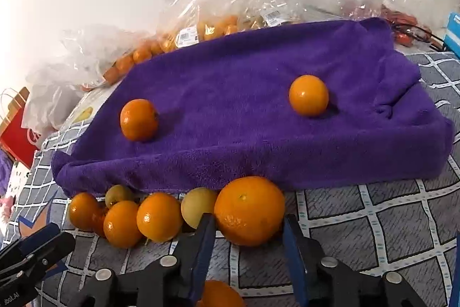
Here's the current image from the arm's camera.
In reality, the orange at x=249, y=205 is 3.8 centimetres wide.
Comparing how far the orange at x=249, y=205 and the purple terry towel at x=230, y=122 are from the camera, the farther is the purple terry towel.
